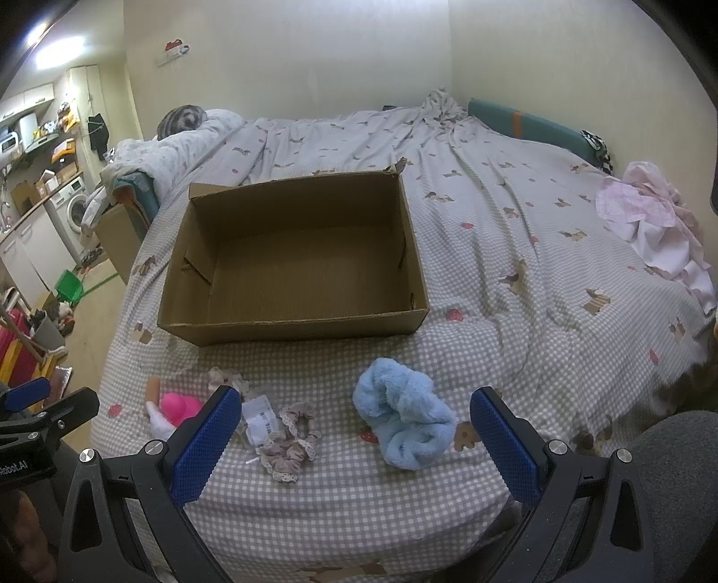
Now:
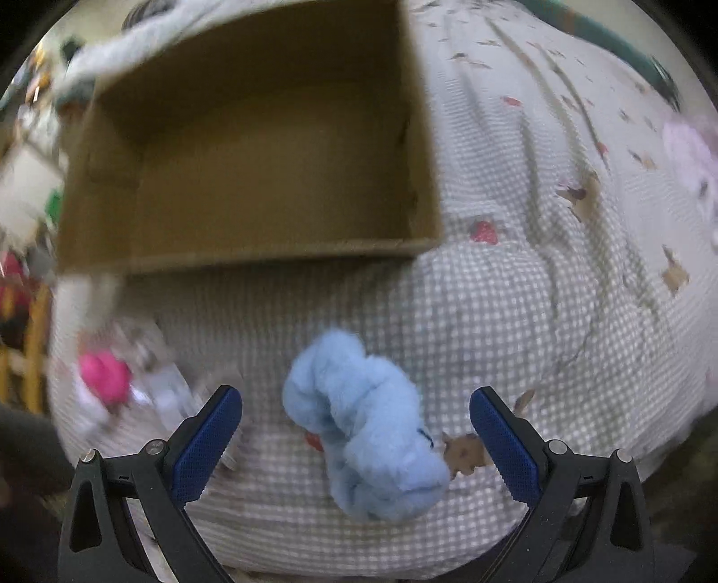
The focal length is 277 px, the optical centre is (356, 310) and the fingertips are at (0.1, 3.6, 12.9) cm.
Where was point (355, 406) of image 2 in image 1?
[402, 388]
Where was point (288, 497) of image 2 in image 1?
[351, 478]
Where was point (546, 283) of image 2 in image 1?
[495, 333]
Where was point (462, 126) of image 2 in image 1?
[436, 251]
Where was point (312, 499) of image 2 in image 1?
[369, 477]
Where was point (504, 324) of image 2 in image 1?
[471, 356]
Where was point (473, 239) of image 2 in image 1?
[448, 320]
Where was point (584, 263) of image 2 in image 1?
[520, 316]
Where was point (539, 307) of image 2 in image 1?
[492, 345]
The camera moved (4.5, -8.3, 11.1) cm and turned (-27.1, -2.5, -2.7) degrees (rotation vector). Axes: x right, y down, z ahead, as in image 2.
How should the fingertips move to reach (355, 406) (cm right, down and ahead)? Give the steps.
Match in image 1: (402, 388)
Lens distortion: small
Corrected for the turn = (402, 388) rotated by (27.1, 2.5, 2.7) degrees = (413, 257)
Disparity in y = 257 - 406 = -149 px
Pixels from centre = 257 - 310 = -53 px
Depth = (focal length * move down - pixels from centre * move ahead) / disparity = (277 * (-8.3) - (-53) * 11.1) / (-149) = (-2299.1 - (-588.3)) / (-149) = -1710.8 / (-149) = 11.5 cm
Right of the camera: about -0.1 cm
Down from the camera: about 4.2 cm
Offset = (right, down, depth) - fingertips = (-0.1, 4.2, 11.5) - (0.1, 3.6, 12.9) = (-0.2, 0.6, -1.4) cm
Would closing now pinch that exact spot? yes
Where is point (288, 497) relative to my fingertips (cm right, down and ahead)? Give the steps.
Match in image 1: (351, 478)
Lens distortion: significant, but it mostly cancels in the depth
Corrected for the turn = (351, 478) rotated by (27.1, 2.5, 2.7) degrees = (359, 330)
Disparity in y = 330 - 497 = -167 px
Pixels from centre = 330 - 310 = 20 px
Depth = (focal length * move down - pixels from centre * move ahead) / disparity = (277 * (-8.3) - 20 * 11.1) / (-167) = (-2299.1 - 222) / (-167) = -2521.1 / (-167) = 15.1 cm
Right of the camera: about -4.6 cm
Down from the camera: about 12.5 cm
Offset = (right, down, depth) - fingertips = (-4.6, 12.5, 15.1) - (0.1, 3.6, 12.9) = (-4.7, 8.9, 2.2) cm
Would closing now pinch that exact spot? no
